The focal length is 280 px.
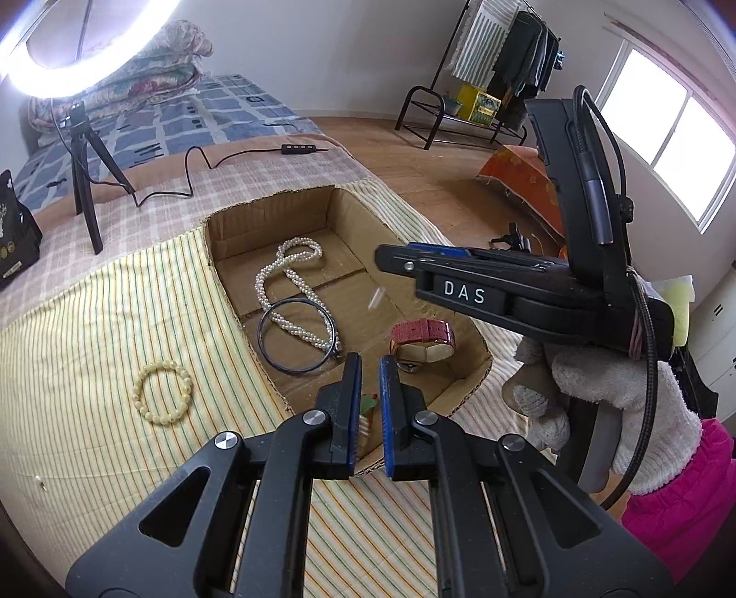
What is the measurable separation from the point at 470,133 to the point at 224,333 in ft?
9.133

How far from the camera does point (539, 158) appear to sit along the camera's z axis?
4.671 feet

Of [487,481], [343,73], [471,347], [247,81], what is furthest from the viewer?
[343,73]

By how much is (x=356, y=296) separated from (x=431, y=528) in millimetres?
241

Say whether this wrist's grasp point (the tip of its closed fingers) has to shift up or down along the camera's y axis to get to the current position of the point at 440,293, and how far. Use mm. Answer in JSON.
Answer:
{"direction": "up", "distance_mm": 34}

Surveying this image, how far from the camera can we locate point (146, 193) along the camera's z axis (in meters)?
0.317

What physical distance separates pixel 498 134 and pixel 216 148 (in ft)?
10.088

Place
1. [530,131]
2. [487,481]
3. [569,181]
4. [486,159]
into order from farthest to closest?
1. [530,131]
2. [486,159]
3. [569,181]
4. [487,481]

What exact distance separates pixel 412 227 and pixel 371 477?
330 mm

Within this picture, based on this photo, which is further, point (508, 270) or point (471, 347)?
point (471, 347)

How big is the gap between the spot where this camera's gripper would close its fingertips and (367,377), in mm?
119

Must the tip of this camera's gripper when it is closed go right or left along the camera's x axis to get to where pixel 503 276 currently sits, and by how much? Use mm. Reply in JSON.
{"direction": "right", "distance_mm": 49}

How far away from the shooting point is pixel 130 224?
0.276m

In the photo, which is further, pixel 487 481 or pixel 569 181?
pixel 569 181

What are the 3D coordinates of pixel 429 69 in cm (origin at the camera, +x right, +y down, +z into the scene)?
(46.3, -169.4, 164.7)

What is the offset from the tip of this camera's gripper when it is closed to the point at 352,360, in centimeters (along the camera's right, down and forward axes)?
(-0.6, -0.7, -2.1)

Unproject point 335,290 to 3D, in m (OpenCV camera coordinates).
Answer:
(-0.035, 0.000, 0.296)

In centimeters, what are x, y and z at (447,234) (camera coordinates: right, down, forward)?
(30.4, -21.5, 105.0)

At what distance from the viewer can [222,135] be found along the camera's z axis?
51.0 centimetres

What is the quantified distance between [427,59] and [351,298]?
2186mm

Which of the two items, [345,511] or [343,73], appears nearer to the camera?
[345,511]

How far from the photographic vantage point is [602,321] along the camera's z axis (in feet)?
0.248

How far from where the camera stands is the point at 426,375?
0.259 meters

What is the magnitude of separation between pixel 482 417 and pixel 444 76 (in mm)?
2240

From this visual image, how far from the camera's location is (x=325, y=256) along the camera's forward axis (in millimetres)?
318

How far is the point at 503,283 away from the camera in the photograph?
0.092 m

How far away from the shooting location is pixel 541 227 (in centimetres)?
141.3
